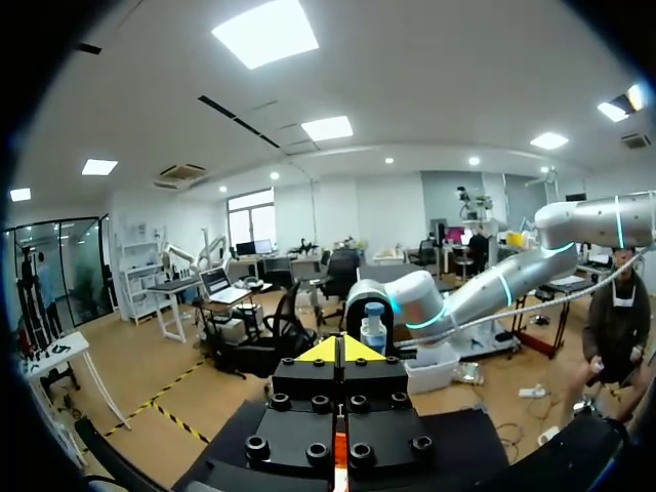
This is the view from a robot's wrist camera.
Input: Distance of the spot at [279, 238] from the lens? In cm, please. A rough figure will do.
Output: Along the camera's viewing axis, the spot at [279, 238] is 535cm out.
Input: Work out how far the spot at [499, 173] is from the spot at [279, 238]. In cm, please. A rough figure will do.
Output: The distance of the spot at [499, 173] from the spot at [279, 238] is about 610cm.
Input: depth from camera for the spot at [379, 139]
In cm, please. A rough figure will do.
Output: The z-distance from the camera to the spot at [379, 139] is 307cm.
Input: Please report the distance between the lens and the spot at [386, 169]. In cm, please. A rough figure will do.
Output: The depth of the spot at [386, 169] is 458cm.
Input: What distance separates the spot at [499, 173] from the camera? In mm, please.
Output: The distance from the camera to the spot at [499, 173] is 4299mm.
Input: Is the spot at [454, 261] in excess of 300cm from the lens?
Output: yes
